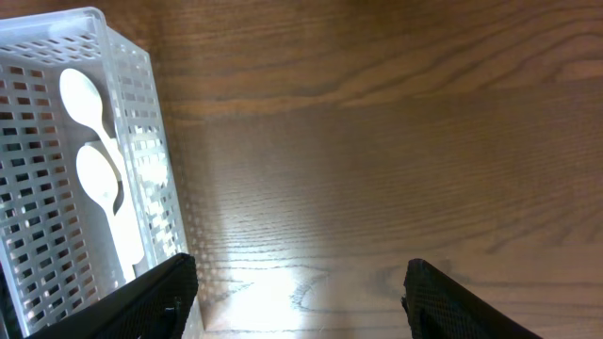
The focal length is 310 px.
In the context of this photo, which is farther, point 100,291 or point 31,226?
point 100,291

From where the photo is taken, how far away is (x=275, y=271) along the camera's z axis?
341mm

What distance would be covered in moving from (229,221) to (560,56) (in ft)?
1.251

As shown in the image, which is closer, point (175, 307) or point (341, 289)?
point (175, 307)

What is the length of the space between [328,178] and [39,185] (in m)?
0.277

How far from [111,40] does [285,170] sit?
0.188 m

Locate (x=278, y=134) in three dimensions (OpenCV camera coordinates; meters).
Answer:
(-0.021, -0.035, 0.318)

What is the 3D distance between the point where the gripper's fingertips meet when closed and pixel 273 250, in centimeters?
25.0

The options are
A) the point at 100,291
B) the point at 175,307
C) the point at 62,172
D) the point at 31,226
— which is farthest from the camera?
the point at 100,291

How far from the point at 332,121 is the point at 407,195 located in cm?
11.4

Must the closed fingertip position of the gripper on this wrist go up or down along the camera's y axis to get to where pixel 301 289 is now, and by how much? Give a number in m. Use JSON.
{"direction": "down", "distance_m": 0.102}

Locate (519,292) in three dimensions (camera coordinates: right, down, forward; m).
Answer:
(0.252, 0.142, 0.345)

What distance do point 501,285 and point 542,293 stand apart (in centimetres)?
4.8

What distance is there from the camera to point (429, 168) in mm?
323

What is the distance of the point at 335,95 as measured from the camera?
0.312 meters

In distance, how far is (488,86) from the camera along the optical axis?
12.24 inches

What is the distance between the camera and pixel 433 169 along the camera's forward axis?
1.062 feet

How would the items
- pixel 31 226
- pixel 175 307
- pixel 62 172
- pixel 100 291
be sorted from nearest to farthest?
pixel 175 307 < pixel 31 226 < pixel 62 172 < pixel 100 291

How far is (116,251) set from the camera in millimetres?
331

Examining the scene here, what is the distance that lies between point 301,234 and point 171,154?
0.162 m

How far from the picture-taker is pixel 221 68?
1.010ft

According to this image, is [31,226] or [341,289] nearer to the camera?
[31,226]

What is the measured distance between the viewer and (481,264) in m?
0.340

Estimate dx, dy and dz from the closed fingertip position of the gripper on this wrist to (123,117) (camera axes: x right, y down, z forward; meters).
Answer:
(-0.132, -0.074, 0.136)

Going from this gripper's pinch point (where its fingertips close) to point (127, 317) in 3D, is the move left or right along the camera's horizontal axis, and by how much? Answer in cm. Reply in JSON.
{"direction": "left", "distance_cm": 3.6}

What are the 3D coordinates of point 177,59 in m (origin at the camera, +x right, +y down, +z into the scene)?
(-0.122, -0.109, 0.306)

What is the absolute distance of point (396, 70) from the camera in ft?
1.012
